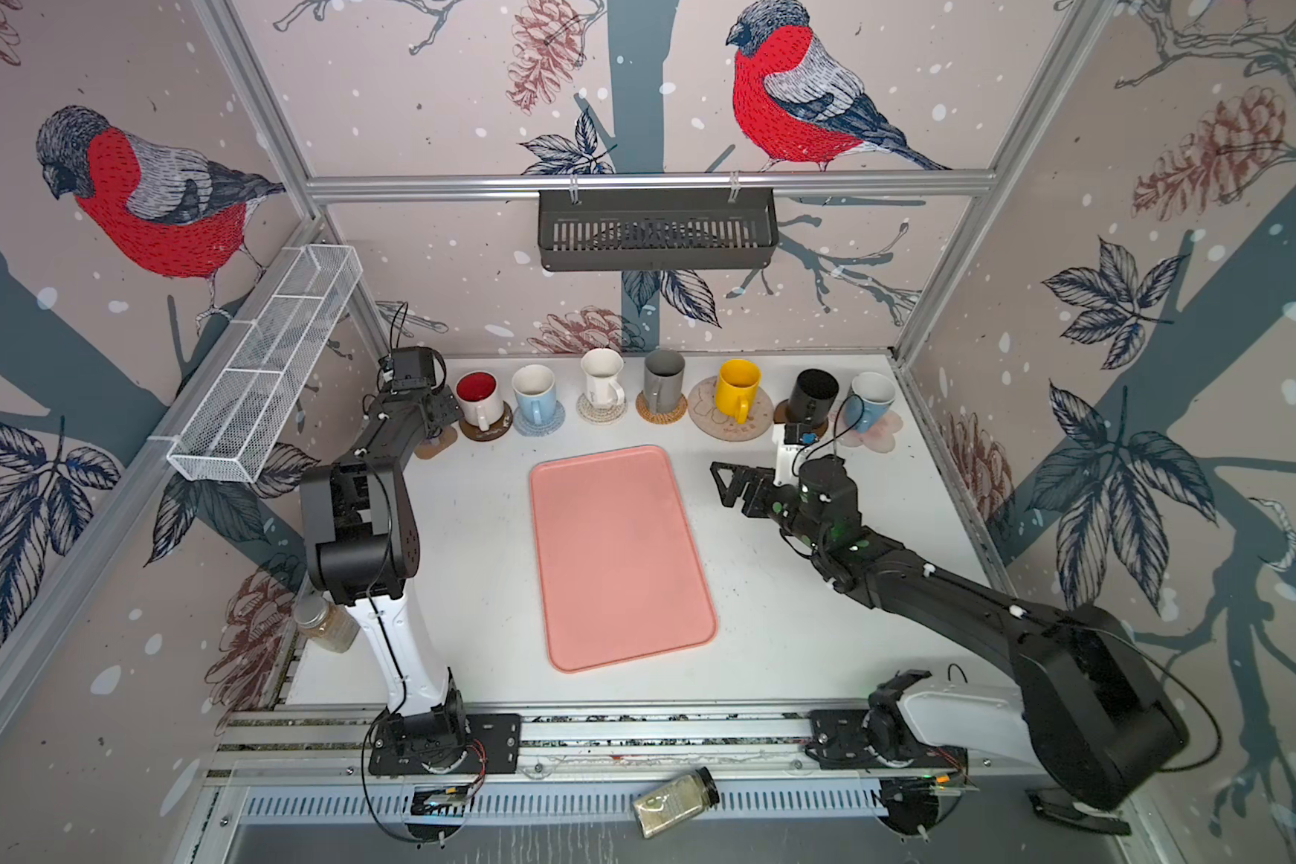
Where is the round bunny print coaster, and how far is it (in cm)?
(702, 394), 115.2 cm
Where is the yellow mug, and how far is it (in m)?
(737, 389), 1.058 m
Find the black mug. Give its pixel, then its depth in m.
(813, 393), 1.030 m
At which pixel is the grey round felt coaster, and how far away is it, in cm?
(540, 430), 109.8 cm
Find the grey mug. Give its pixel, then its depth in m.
(664, 371), 1.057 m
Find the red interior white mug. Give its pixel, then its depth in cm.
(480, 404), 104.3 cm
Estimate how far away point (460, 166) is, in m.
0.952
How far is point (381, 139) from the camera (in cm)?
91.1
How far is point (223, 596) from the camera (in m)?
0.780
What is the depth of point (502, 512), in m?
0.983
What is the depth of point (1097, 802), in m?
0.417
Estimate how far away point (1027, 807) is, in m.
0.700
